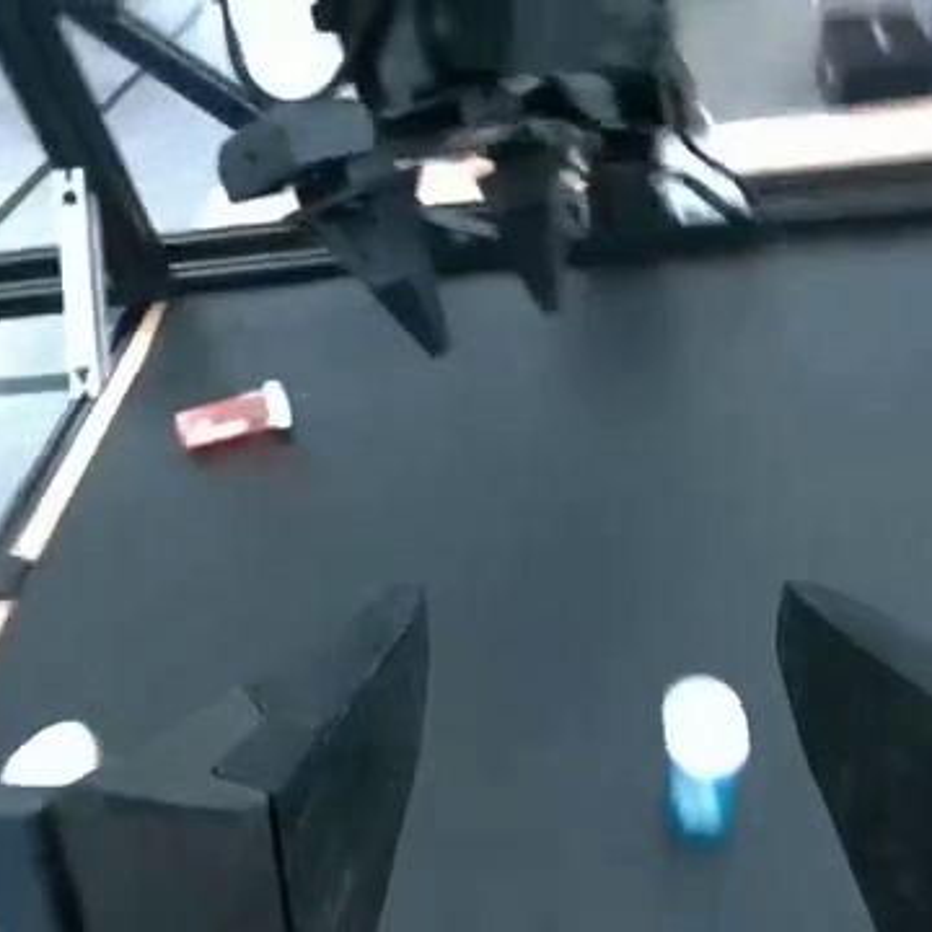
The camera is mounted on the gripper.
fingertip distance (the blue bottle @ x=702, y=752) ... 18.4 cm.
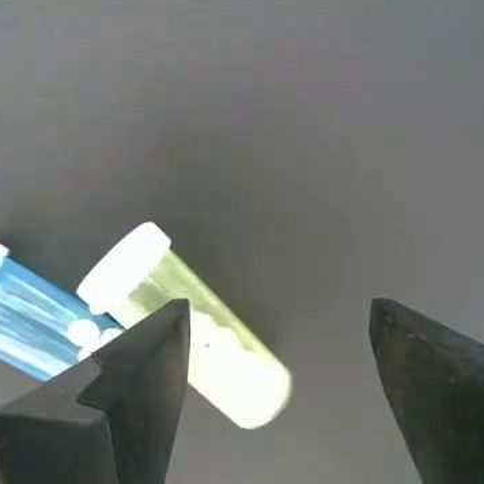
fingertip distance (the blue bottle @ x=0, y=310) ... 7.2 cm.
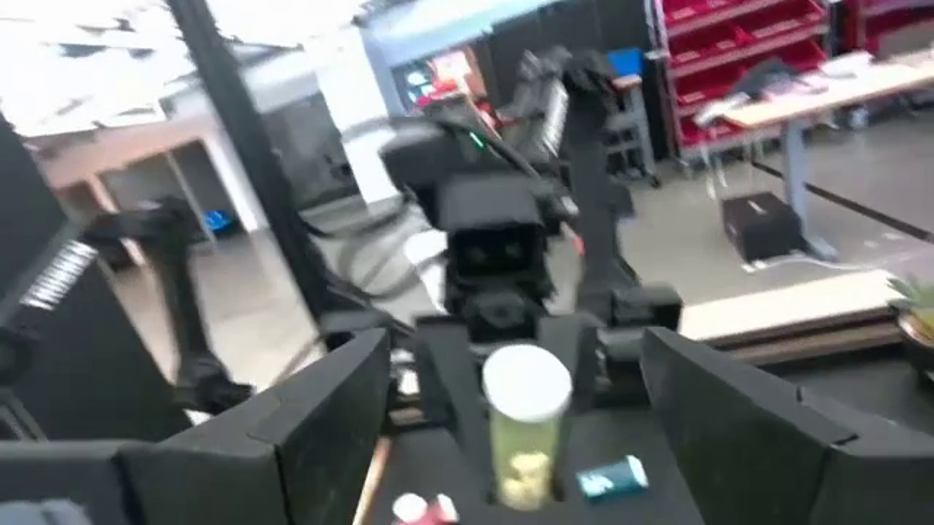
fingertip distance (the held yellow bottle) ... 5.4 cm.
